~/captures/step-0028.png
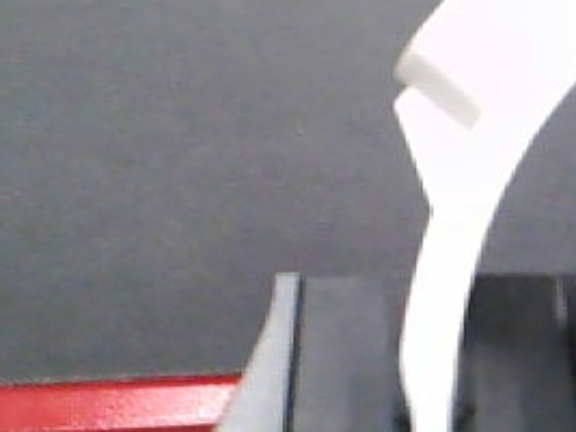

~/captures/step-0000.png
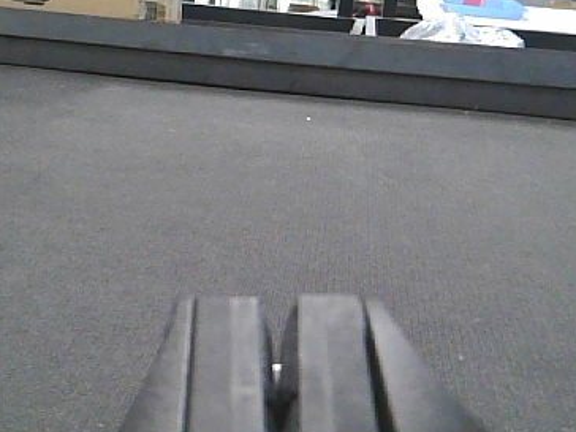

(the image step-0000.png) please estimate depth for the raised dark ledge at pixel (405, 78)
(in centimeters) approximately 96.1 cm
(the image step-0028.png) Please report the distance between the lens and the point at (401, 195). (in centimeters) approximately 72.4 cm
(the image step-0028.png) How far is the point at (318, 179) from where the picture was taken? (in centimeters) approximately 74.3 cm
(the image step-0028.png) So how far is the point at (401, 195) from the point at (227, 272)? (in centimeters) approximately 14.2 cm
